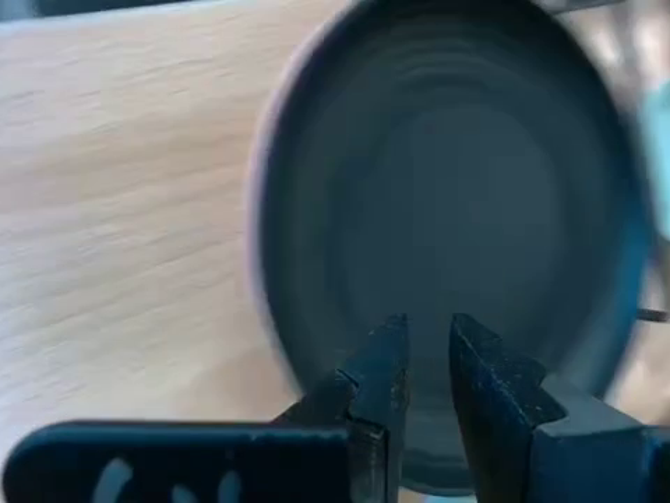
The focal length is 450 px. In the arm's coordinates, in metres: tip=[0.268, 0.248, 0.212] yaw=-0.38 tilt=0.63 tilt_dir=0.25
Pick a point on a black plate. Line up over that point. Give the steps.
Black plate: at (454, 201)
Where the gripper would land: (327, 308)
Offset right in the picture ≈ 0.056 m
Offset up in the picture ≈ 0.042 m
Picture right, in the arm's axes = (cos(yaw), sin(yaw)) = (cos(-0.38), sin(-0.38)) = (0.929, -0.371)
Picture up, in the arm's axes = (-sin(yaw), cos(yaw)) = (0.371, 0.929)
Move = offset right × picture right + offset up × picture up = 0.056 × (0.929, -0.371) + 0.042 × (0.371, 0.929) = (0.068, 0.018) m
Goal = tip + move = (0.268, 0.248) + (0.068, 0.018) = (0.336, 0.266) m
Length of the move = √(0.068² + 0.018²) = 0.070 m
Lined up before the move (within 0.02 m)? 0.070 ≥ 0.02, so no
